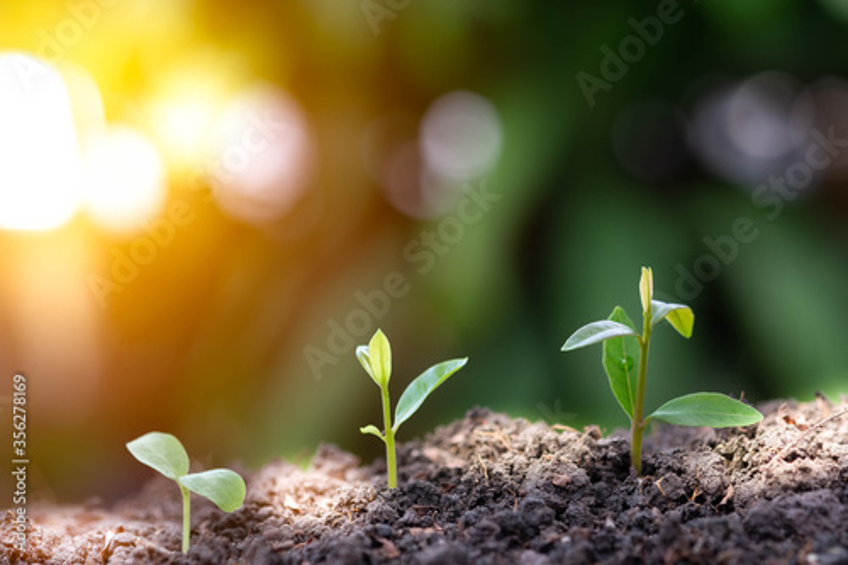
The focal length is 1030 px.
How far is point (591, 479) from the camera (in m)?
0.386
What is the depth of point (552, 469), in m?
0.386
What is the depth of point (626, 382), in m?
0.394
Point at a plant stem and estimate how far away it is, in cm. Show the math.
Location: (640, 396)
Endpoints: (636, 474), (648, 309)
Size in pixels = √((648 - 636)² + (474 - 309)²) = 165 px
Real size ≈ 6.1 cm
Distance from the camera = focal length · real size / size in pixels = 1030 · 6.1 / 165 = 38.1 cm
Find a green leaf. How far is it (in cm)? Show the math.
Location: (706, 411)
Endpoints: (648, 416), (762, 414)
Size in pixels = √((762 - 648)² + (416 - 414)²) = 114 px
Real size ≈ 4.1 cm
Distance from the camera = focal length · real size / size in pixels = 1030 · 4.1 / 114 = 37.0 cm
